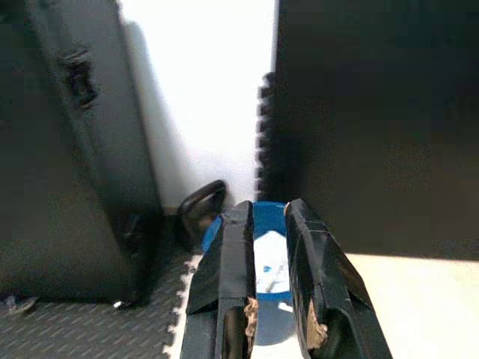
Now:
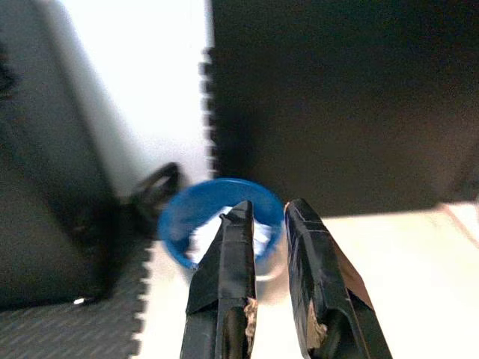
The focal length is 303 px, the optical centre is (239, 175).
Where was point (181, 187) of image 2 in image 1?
[226, 205]
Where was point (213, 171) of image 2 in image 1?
[258, 192]
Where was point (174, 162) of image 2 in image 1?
[221, 180]
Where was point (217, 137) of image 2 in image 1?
[265, 159]
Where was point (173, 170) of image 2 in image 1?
[219, 188]
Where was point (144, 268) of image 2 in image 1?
[181, 281]
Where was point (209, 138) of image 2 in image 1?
[258, 160]
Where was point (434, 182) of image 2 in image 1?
out of view
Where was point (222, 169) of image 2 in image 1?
[267, 191]
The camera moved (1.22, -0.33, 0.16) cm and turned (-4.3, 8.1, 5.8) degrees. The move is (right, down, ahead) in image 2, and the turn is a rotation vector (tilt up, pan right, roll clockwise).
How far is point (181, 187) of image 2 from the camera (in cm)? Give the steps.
In image 1: (226, 205)
Lens distortion: small
Corrected for the turn = (226, 205) rotated by (4.3, -8.1, -5.8) degrees = (185, 186)
Disparity in x = 185 − 181 = 4 px, too small to triangulate
Depth by eye ≈ 105.8 cm
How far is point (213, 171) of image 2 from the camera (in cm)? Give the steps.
In image 1: (258, 192)
Lens distortion: small
Corrected for the turn = (258, 192) rotated by (4.3, -8.1, -5.8) degrees = (216, 169)
Disparity in x = 216 − 213 = 3 px, too small to triangulate
Depth by eye ≈ 99.8 cm
